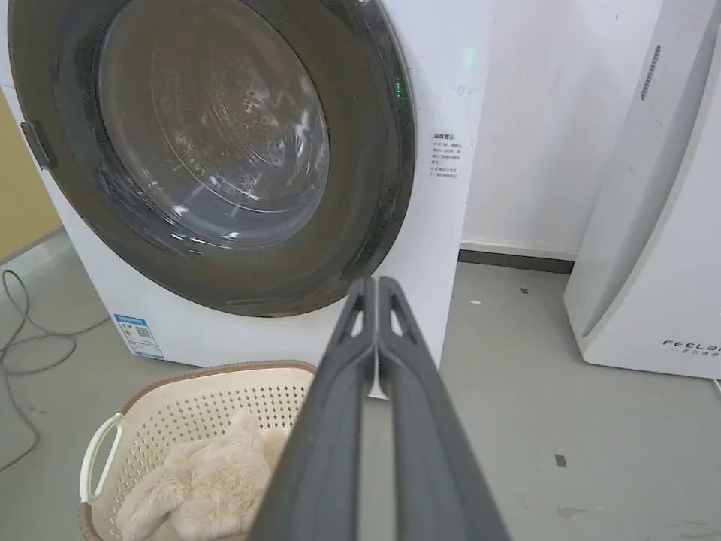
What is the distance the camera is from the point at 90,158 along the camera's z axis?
1.598ft

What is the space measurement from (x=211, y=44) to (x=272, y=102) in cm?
8.9

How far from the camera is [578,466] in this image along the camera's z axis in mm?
581

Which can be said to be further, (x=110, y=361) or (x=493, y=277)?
(x=493, y=277)

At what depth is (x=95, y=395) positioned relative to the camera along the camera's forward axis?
0.72 m

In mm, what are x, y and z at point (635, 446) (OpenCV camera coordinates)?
(464, 298, 600)

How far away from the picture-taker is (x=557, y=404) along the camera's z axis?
2.213 feet

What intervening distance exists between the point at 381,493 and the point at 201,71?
24.88 inches

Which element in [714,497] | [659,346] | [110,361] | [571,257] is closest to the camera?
[714,497]

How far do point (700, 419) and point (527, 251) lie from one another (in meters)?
0.50

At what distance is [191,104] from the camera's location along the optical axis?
0.48 metres

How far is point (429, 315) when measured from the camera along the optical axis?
523 mm

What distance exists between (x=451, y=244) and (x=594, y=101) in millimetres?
571

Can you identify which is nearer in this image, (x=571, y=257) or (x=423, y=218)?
(x=423, y=218)

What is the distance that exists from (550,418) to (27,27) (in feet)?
3.01

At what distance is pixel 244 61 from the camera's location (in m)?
0.42

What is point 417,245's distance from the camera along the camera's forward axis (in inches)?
18.16

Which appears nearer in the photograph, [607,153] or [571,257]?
[607,153]

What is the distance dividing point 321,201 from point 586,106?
661mm

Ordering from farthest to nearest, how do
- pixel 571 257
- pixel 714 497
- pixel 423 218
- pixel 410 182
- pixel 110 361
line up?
1. pixel 571 257
2. pixel 110 361
3. pixel 714 497
4. pixel 423 218
5. pixel 410 182

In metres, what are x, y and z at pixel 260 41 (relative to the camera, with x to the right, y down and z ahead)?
(-0.110, -0.252, 0.404)

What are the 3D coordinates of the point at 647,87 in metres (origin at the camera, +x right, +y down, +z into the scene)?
(0.448, -0.287, 0.550)

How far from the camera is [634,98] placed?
586 millimetres
